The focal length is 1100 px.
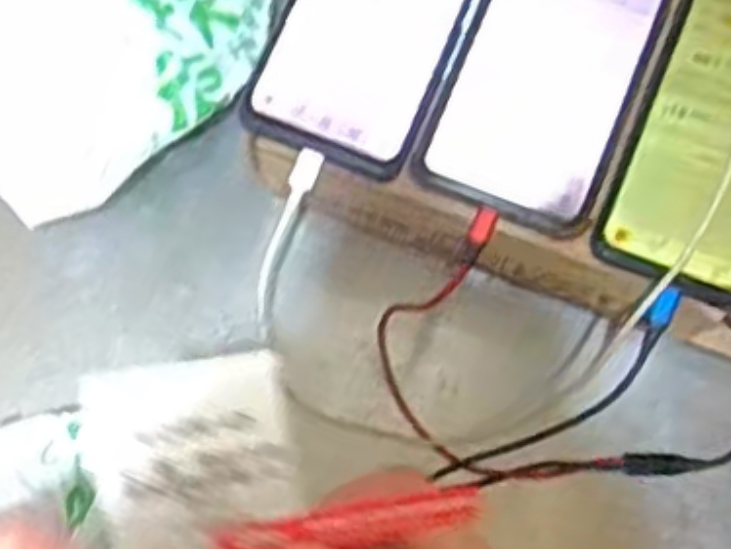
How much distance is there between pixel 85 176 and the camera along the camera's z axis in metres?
0.527

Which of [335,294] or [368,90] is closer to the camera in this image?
[368,90]

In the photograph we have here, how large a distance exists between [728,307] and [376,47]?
0.188 meters

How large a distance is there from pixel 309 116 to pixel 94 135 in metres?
0.114

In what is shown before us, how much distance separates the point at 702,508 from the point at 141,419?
347mm

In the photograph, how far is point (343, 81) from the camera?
494mm

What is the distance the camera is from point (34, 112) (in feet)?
1.720

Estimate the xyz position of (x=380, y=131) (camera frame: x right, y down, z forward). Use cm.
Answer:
(0.5, -6.1, 48.8)

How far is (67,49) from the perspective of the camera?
20.61 inches

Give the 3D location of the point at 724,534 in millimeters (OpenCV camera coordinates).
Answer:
(174, 128, 553)

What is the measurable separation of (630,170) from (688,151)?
0.083 ft

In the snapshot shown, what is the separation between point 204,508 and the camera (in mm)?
310

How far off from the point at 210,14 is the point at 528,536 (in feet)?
0.968

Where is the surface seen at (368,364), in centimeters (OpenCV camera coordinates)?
(0.1, 4.5, 55.0)

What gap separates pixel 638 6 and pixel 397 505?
28.7 centimetres

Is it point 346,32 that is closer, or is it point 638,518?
point 346,32

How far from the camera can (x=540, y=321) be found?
0.573 meters

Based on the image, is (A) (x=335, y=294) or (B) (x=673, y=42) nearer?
(B) (x=673, y=42)

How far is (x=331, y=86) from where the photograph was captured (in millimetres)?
493

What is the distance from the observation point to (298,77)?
0.491 meters

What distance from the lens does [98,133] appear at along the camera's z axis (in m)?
0.526
